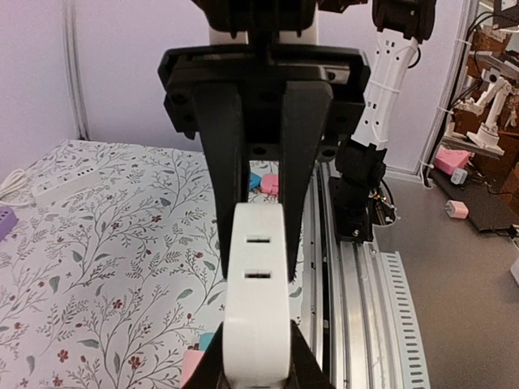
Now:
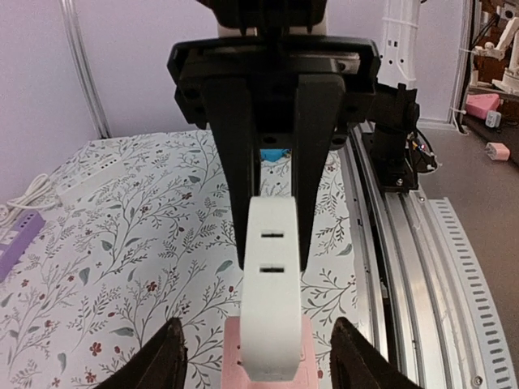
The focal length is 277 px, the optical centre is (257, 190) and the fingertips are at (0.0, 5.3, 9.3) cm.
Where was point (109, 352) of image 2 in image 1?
[75, 360]
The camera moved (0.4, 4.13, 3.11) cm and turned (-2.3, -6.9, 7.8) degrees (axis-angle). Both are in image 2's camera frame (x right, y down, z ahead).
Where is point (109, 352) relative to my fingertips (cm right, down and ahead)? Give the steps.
Match in image 1: (75, 360)
Lens distortion: too large to triangulate
Depth by eye ≈ 23.6 cm
Right of the camera ≈ -16.1 cm
Down from the camera ≈ 17.5 cm
From the fingertips = (right, down, depth) - fingertips = (-16.1, 17.5, 23.6) - (0.0, 5.3, 9.3) = (-16.1, 12.2, 14.3) cm
Would closing now pinch that exact spot? no
